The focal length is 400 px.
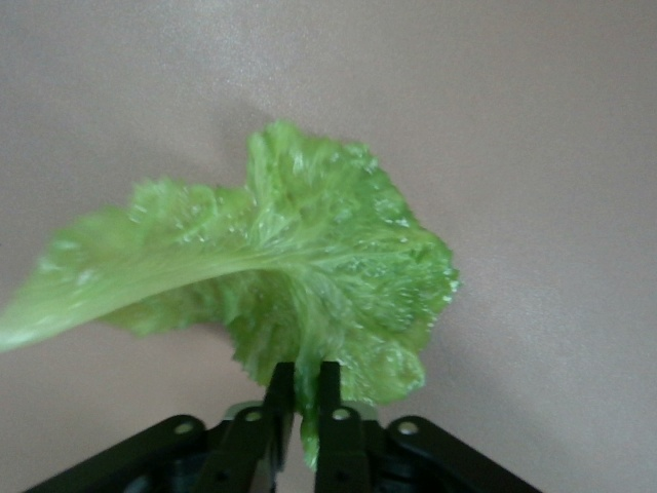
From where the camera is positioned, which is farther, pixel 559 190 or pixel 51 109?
pixel 559 190

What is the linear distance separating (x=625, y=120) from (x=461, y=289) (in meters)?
0.11

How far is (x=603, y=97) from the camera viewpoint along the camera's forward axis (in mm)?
182

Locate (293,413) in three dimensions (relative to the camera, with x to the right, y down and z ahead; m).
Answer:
(-0.014, 0.061, 0.148)

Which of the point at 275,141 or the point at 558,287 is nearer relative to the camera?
the point at 275,141

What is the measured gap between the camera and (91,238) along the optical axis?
144mm

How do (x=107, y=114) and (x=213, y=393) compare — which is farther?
(x=213, y=393)

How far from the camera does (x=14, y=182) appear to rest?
0.567ft

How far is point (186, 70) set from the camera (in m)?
0.17

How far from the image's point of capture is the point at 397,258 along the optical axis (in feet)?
0.52

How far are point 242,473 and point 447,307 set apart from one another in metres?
0.13

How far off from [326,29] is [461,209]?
10.0cm

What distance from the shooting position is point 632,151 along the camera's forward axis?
0.19m

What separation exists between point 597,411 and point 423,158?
0.545ft

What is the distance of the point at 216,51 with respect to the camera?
16.9cm

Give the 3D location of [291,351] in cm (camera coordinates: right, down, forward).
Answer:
(-1.6, 3.9, 15.3)

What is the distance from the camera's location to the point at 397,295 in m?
0.16

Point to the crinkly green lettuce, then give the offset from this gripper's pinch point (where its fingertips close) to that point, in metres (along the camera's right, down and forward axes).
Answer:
(308, 268), offset (0.002, -0.056, -0.016)
